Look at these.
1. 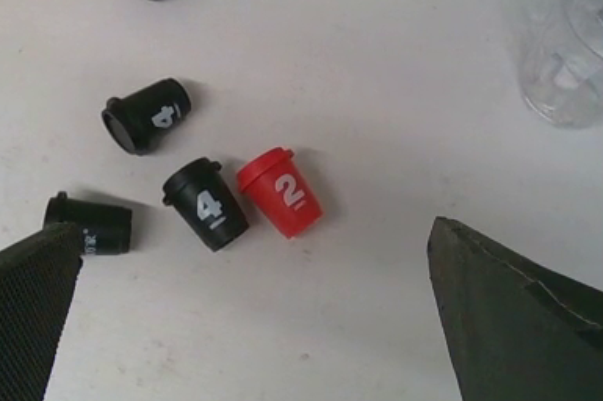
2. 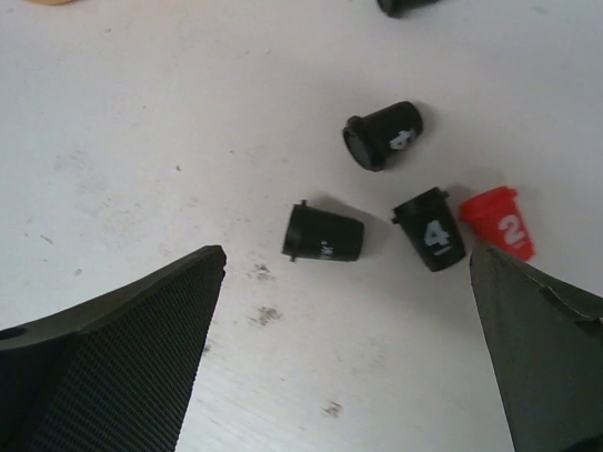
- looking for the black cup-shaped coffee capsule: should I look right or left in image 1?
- Left.
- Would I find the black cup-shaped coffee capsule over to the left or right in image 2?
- Right.
